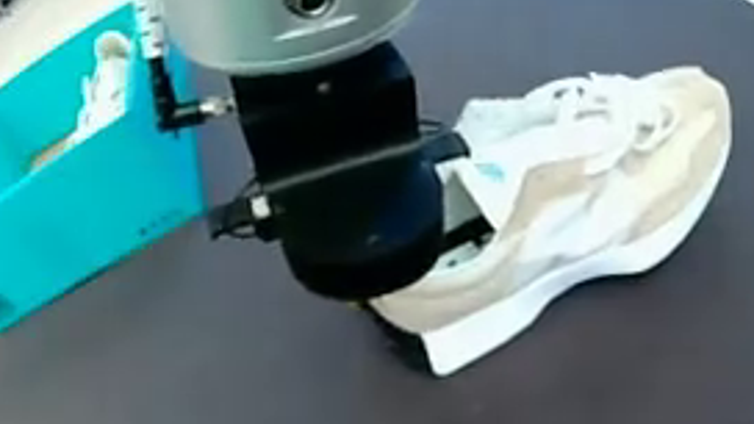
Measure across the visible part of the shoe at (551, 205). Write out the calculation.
Physical size ≈ 13.2 cm
Endpoints: (495, 99), (590, 278)
Apparent size = √((590 - 495)² + (278 - 99)²) = 203 px
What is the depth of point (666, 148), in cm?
35.7
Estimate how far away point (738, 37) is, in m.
0.499
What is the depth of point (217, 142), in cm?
63.9
